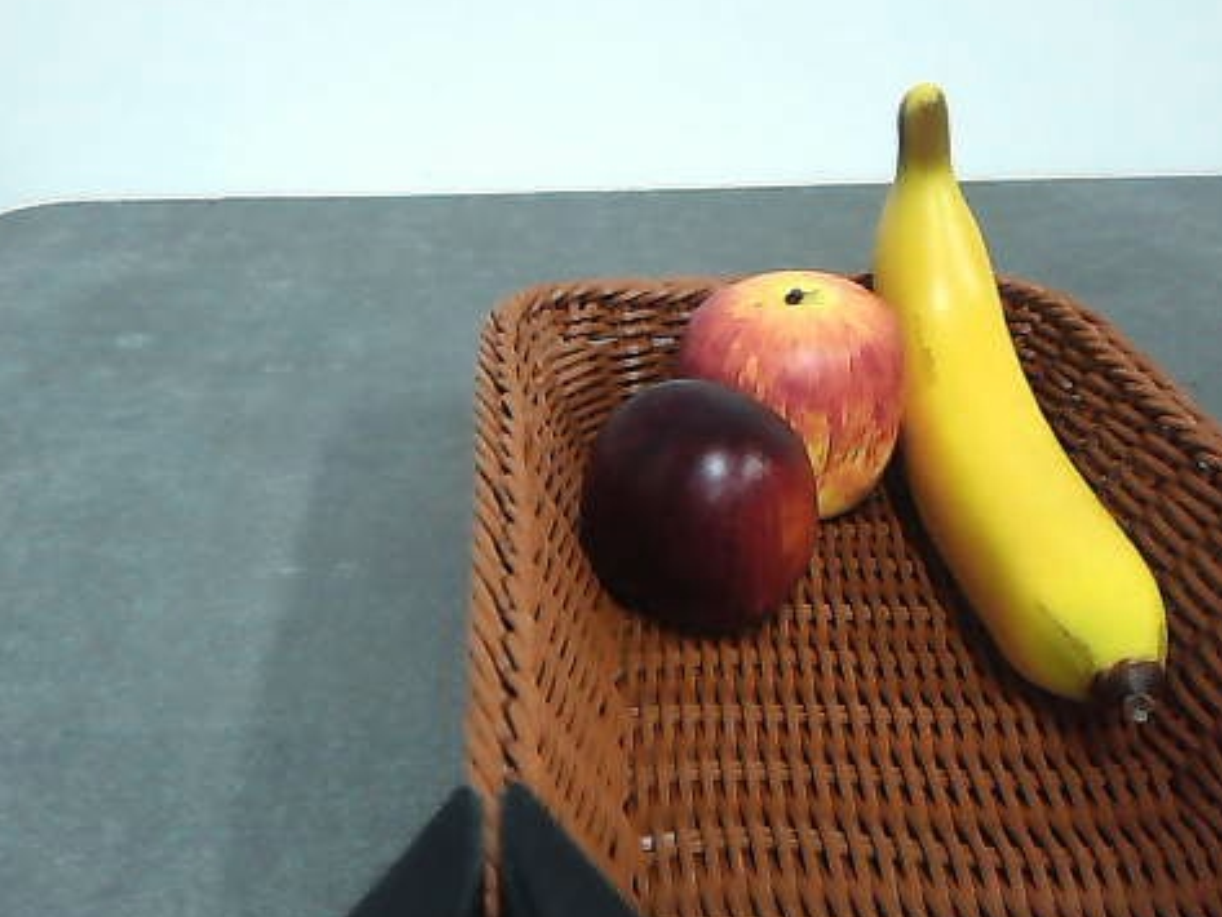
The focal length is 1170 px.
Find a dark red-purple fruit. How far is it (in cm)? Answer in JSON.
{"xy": [698, 507], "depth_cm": 29.4}
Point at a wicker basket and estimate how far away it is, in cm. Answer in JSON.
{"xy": [551, 561], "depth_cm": 28.6}
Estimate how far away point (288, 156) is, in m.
0.68
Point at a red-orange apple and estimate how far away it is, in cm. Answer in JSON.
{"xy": [802, 378], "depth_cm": 33.0}
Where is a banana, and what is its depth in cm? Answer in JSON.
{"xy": [1006, 432], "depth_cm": 33.0}
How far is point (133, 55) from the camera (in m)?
0.65
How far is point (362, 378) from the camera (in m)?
0.48
